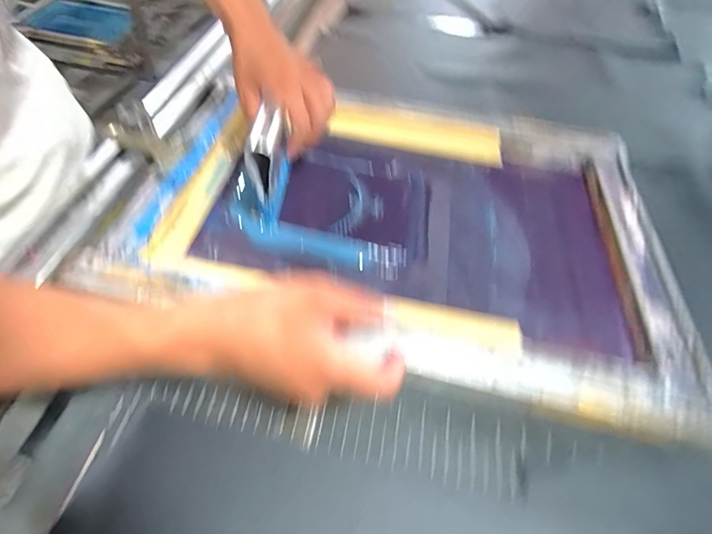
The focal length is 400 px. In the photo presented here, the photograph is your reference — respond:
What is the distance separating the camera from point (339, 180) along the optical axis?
1.674ft

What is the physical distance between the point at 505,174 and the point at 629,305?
22.7cm

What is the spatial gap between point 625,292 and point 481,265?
13.9 centimetres

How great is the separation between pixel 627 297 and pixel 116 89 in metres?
2.045

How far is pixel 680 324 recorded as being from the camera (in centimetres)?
38.9

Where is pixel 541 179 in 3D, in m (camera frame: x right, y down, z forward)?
(0.248, -0.118, 0.568)

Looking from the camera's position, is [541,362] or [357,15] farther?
[357,15]

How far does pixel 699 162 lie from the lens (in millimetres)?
638

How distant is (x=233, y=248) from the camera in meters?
0.412

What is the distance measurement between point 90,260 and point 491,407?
37.5cm

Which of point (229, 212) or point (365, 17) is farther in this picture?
point (365, 17)

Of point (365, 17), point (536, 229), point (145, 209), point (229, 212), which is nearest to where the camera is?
point (145, 209)

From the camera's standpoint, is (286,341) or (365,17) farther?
(365,17)

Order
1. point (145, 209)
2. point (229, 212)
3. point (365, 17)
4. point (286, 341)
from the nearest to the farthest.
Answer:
point (286, 341) < point (145, 209) < point (229, 212) < point (365, 17)

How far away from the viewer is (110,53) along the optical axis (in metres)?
1.687

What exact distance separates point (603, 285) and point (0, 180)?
62.1 centimetres

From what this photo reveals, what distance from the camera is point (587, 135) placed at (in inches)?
22.79

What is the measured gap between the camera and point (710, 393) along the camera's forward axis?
1.138ft

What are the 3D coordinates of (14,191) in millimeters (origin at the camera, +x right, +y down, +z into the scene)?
(-349, -77, 383)

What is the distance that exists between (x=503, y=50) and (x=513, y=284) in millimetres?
614

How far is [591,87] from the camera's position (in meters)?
0.745

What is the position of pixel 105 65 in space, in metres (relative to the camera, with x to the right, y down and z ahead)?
(-1.100, -0.883, 1.677)

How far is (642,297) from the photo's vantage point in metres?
0.421
